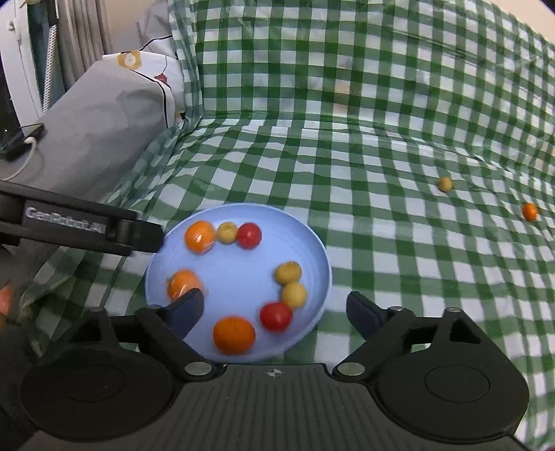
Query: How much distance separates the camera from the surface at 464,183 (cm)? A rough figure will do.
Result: 40 centimetres
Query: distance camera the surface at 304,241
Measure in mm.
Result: 298 millimetres
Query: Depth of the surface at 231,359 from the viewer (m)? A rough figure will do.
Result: 0.21 metres
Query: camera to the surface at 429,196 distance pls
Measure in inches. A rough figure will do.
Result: 15 inches
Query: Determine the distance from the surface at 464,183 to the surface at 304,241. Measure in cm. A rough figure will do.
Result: 36 centimetres
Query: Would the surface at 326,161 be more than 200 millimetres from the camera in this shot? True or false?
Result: true
